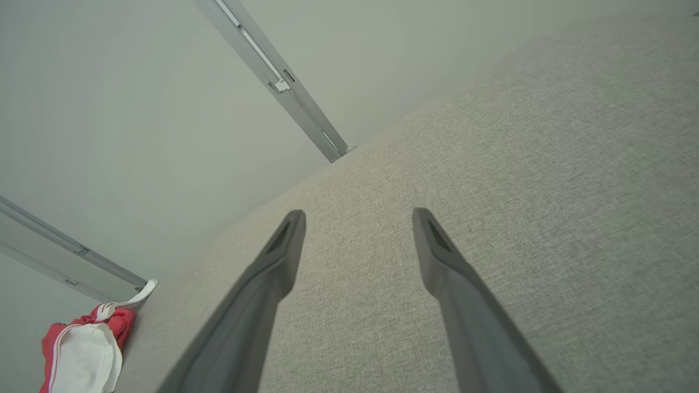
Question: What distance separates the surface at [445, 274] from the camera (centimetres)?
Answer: 7.7 centimeters

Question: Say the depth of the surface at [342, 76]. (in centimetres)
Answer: 66.7 centimeters

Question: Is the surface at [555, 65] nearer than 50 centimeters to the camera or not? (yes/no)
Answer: yes

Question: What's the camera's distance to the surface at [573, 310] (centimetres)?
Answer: 13.9 centimeters

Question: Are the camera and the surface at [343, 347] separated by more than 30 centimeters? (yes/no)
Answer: no

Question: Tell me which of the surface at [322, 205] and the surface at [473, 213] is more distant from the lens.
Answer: the surface at [322, 205]

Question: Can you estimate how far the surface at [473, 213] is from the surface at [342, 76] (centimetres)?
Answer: 56.3 centimeters

